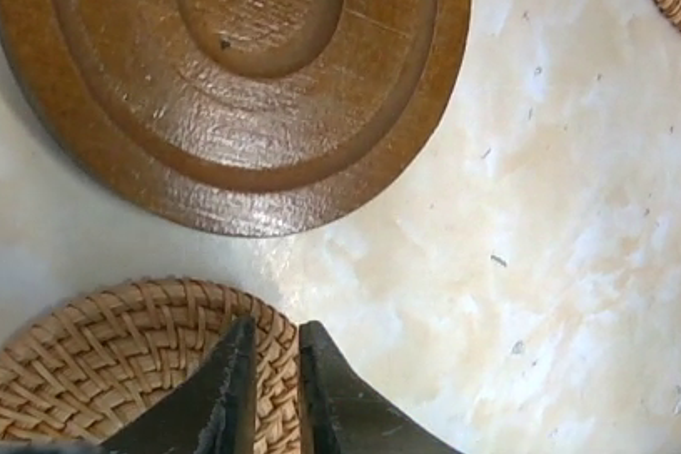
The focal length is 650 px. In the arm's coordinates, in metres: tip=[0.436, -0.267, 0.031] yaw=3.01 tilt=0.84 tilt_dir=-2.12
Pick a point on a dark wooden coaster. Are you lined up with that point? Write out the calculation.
Dark wooden coaster: at (227, 20)
Where the gripper would land if lowered vertically: (265, 331)
Offset right in the picture ≈ -0.011 m
Offset up in the picture ≈ 0.069 m
Picture right, in the arm's axes = (cos(yaw), sin(yaw)) = (cos(3.01), sin(3.01)) = (-0.991, 0.131)
Picture up, in the arm's axes = (-sin(yaw), cos(yaw)) = (-0.131, -0.991)
Move = offset right × picture right + offset up × picture up = -0.011 × (-0.991, 0.131) + 0.069 × (-0.131, -0.991) = (0.002, -0.070) m
New position = tip + move = (0.436, -0.267) + (0.002, -0.070) = (0.438, -0.337) m
Distance to move = √(0.002² + (-0.070)²) = 0.070 m
Lined up (within 0.02 m)? 0.070 ≥ 0.02, so no
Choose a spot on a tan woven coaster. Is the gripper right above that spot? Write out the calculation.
Tan woven coaster: at (116, 354)
Where the gripper would land if lowered vertically: (265, 331)
Offset right in the picture ≈ -0.035 m
Offset up in the picture ≈ -0.002 m
Picture right, in the arm's axes = (cos(yaw), sin(yaw)) = (cos(3.01), sin(3.01)) = (-0.991, 0.131)
Picture up, in the arm's axes = (-sin(yaw), cos(yaw)) = (-0.131, -0.991)
Move = offset right × picture right + offset up × picture up = -0.035 × (-0.991, 0.131) + (-0.002) × (-0.131, -0.991) = (0.035, -0.003) m
New position = tip + move = (0.436, -0.267) + (0.035, -0.003) = (0.471, -0.270) m
Distance to move = √(0.035² + (-0.003)²) = 0.035 m
Lined up (within 0.02 m)? 0.035 ≥ 0.02, so no
